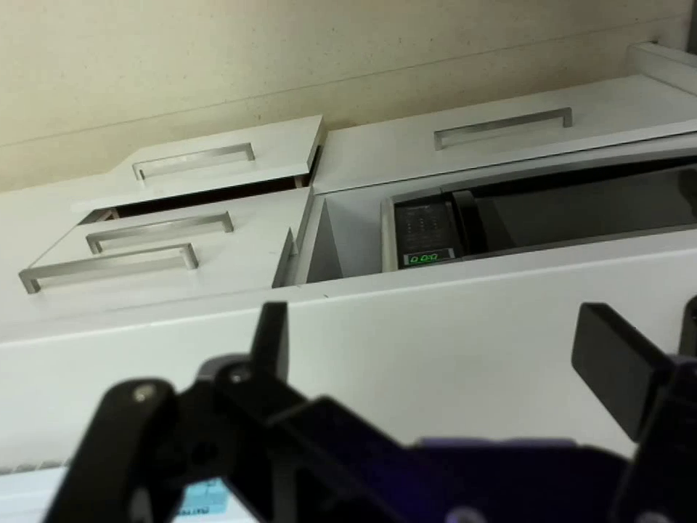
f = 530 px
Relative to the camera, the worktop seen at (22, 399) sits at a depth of 63 centimetres.
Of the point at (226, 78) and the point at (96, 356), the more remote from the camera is the point at (226, 78).
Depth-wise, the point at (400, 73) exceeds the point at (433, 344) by 78 centimetres.
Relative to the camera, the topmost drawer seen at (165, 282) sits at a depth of 66 centimetres.
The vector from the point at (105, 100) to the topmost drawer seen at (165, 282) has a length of 99 centimetres.
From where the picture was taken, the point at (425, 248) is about 74 centimetres away.
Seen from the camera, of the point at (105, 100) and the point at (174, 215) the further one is the point at (105, 100).
